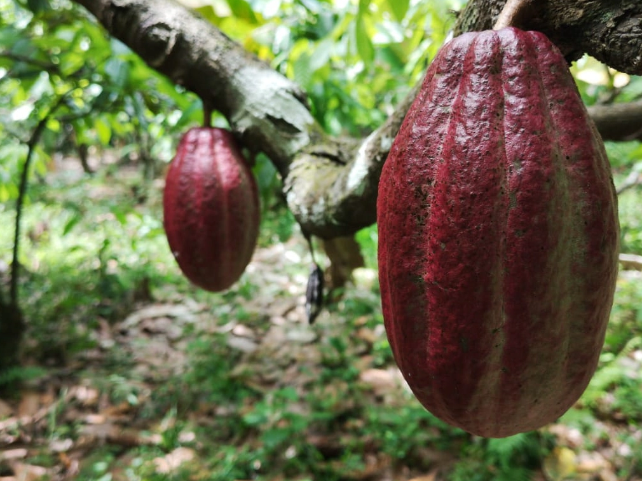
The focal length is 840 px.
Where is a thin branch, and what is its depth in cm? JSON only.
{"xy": [23, 193], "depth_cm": 177.8}
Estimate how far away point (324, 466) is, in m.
1.535
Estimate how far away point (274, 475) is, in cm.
152.6
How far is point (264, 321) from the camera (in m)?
2.158
